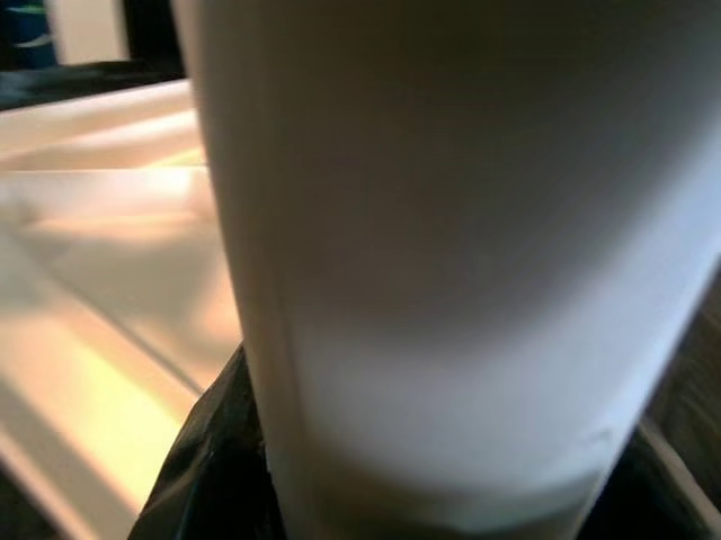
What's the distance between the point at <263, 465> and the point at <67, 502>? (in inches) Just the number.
4.3
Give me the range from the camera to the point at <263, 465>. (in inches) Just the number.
2.4
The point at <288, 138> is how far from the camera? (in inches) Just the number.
1.7
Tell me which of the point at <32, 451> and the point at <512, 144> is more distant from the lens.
point at <32, 451>
